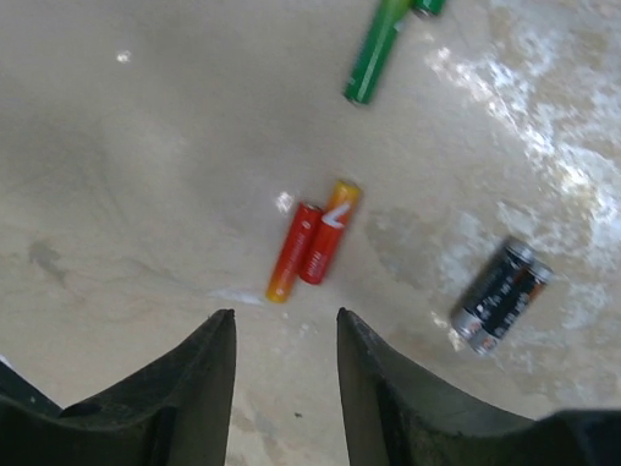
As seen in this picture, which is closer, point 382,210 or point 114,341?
point 382,210

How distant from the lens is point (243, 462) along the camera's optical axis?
23.6cm

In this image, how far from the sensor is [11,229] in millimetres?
216

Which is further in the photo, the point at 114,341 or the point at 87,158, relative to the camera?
the point at 114,341

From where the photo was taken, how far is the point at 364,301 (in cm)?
20.3

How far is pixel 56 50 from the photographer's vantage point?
0.190 m

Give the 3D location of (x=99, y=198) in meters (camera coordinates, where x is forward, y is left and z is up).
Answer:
(0.206, 0.092, 0.015)

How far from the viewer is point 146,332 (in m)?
0.222

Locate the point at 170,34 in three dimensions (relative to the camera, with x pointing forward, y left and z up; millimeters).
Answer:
(183, 53, 75)

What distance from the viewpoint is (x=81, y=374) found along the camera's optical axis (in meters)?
0.234

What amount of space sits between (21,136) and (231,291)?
0.112 metres

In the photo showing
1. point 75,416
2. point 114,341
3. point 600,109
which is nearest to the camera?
point 75,416

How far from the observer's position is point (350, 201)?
0.603 ft

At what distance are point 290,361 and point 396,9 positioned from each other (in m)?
0.147

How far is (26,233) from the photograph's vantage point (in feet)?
0.707

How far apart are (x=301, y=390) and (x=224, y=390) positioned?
0.109 metres

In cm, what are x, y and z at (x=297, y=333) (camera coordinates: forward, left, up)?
(21.2, 0.6, -4.5)

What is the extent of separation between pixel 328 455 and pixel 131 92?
0.610 ft

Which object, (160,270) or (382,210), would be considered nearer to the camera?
(382,210)

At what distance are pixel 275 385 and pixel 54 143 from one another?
0.475 feet

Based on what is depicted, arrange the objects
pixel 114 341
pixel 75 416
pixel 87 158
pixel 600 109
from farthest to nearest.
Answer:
1. pixel 114 341
2. pixel 87 158
3. pixel 600 109
4. pixel 75 416

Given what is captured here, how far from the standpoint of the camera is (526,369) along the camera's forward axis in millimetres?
202

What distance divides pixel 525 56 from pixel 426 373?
12.7cm
